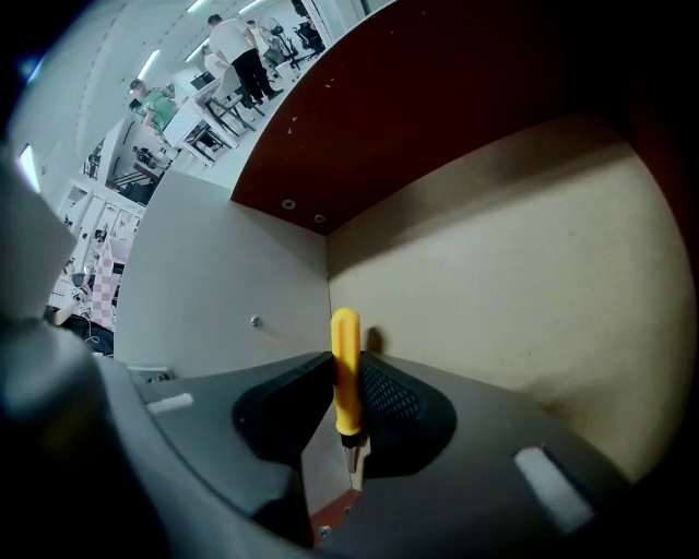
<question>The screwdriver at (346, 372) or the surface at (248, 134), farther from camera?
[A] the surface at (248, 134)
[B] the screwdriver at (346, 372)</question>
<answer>[A] the surface at (248, 134)</answer>
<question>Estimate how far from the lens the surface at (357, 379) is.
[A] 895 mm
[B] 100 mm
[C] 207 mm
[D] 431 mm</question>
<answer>[B] 100 mm</answer>
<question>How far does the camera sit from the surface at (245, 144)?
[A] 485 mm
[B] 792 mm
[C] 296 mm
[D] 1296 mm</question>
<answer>[D] 1296 mm</answer>
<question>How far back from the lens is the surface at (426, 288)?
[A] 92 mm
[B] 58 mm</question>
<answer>[A] 92 mm</answer>
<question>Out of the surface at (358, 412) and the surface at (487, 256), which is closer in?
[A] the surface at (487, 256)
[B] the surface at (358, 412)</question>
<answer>[A] the surface at (487, 256)</answer>
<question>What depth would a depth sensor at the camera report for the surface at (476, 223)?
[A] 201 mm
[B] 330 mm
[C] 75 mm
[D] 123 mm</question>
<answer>[C] 75 mm</answer>
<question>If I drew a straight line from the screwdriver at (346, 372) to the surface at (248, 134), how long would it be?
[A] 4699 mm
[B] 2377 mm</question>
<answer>[B] 2377 mm</answer>
